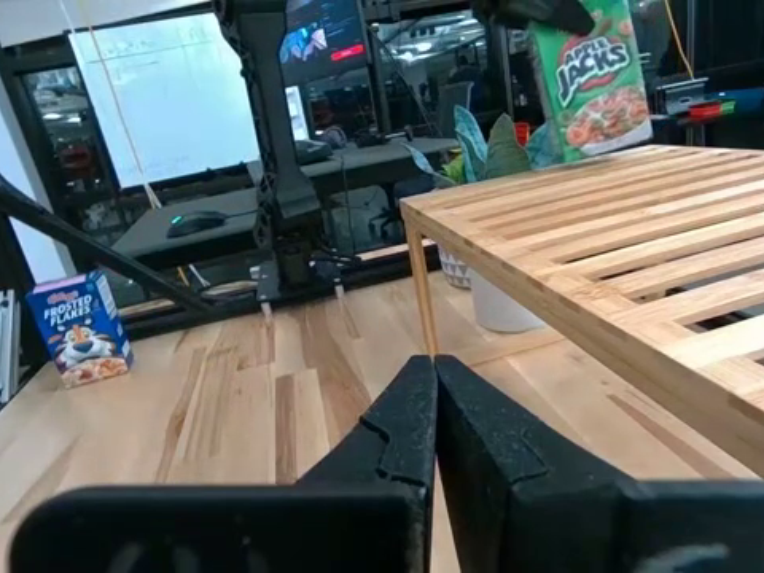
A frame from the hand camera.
From the green cereal box at (589, 64) to the blue cereal box at (72, 304) it is 0.585 metres.
In camera coordinates, the green cereal box at (589, 64) has a depth of 0.417 metres.
The picture puts the blue cereal box at (72, 304) at a depth of 0.584 metres.
The real-world length of the blue cereal box at (72, 304) comes to approximately 0.124 metres.
